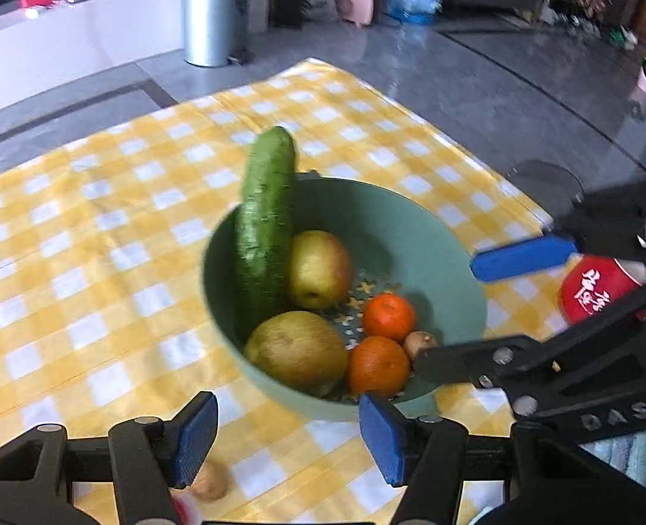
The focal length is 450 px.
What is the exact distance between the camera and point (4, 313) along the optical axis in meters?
0.318

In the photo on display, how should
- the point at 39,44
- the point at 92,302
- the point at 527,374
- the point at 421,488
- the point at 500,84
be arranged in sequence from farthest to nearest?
1. the point at 500,84
2. the point at 39,44
3. the point at 92,302
4. the point at 527,374
5. the point at 421,488

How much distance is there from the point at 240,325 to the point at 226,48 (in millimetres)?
1473

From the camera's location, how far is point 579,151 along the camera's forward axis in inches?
61.00

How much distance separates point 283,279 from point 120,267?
0.159m

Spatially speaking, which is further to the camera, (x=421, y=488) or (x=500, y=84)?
(x=500, y=84)

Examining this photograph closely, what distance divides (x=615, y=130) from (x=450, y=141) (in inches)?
73.38

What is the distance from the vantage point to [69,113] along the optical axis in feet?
4.084

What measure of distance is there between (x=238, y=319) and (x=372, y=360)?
98 mm

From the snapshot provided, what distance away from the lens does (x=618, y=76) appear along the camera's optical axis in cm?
261.5

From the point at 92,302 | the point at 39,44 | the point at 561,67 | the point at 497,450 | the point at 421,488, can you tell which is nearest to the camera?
the point at 421,488

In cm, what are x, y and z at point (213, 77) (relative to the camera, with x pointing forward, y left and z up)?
(146.3, 37.7, 66.4)

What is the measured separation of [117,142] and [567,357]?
1.718 feet

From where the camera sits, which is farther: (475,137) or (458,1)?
(458,1)

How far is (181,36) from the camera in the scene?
156.9 cm

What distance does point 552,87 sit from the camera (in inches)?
77.94

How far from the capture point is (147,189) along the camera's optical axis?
0.442 meters

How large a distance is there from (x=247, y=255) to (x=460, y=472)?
0.797 feet

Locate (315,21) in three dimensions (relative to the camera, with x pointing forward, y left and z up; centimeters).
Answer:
(197.1, 1.5, 118.7)

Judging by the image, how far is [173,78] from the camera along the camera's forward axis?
144.2cm

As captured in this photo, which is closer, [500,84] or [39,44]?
[39,44]

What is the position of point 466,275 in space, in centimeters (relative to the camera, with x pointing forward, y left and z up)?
(32.2, -10.7, -0.9)

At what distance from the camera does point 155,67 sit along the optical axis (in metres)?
1.493
